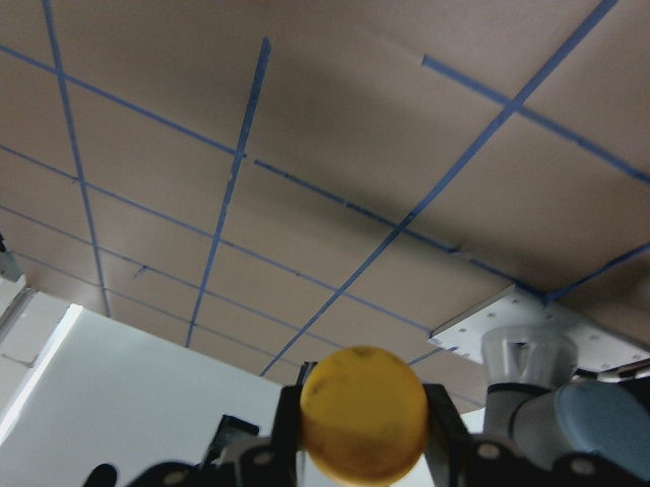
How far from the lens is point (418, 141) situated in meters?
0.52

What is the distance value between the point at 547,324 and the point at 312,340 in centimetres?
52.3

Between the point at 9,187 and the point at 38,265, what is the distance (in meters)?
0.34

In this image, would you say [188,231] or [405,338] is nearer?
[188,231]

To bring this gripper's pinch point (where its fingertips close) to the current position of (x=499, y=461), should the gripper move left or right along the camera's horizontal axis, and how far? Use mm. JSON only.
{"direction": "right", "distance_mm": 28}

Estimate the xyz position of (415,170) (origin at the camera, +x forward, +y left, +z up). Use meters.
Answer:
(0.552, -0.105, 0.087)

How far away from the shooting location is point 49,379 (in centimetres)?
213.0

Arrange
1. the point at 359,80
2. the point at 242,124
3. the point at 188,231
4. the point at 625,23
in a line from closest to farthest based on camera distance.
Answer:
the point at 625,23, the point at 359,80, the point at 242,124, the point at 188,231

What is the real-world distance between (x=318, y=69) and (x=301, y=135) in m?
0.10

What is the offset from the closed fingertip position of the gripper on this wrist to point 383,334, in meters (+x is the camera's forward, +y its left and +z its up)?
(0.792, -0.103, -0.122)

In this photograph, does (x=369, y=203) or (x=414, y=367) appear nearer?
(x=369, y=203)

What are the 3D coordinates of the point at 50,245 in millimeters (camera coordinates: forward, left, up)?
(1009, 592, 0)

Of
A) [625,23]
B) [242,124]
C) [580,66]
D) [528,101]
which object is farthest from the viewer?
[242,124]

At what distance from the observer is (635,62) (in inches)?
15.08

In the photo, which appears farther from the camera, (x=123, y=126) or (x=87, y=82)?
(x=123, y=126)

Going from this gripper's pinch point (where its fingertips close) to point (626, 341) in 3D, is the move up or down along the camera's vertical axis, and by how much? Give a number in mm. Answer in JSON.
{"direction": "down", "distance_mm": 87}

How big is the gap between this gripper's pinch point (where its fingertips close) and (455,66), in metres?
0.36

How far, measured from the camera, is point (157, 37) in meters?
0.49

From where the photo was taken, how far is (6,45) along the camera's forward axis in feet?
1.81

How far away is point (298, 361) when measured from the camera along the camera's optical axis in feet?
3.99

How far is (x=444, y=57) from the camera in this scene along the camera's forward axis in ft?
1.40

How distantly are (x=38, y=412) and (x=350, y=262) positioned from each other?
1990 millimetres

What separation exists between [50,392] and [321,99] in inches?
86.05

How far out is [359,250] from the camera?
72.3 cm

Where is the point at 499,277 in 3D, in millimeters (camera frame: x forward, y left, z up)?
(683, -250, -47)

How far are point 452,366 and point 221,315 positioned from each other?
524 millimetres

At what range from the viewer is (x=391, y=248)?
27.32 inches
